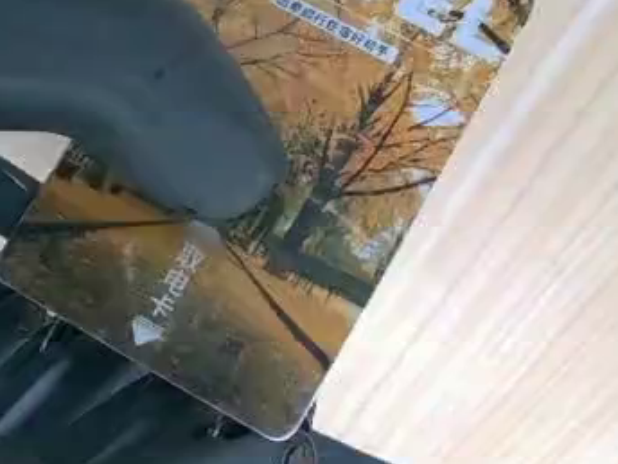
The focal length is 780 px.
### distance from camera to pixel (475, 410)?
~22.6 cm

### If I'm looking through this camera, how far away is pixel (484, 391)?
~22.2 cm

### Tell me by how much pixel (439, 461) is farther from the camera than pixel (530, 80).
~5.2 cm

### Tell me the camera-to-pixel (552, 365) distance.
~21.8 cm

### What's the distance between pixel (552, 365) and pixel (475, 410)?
~2.5 cm

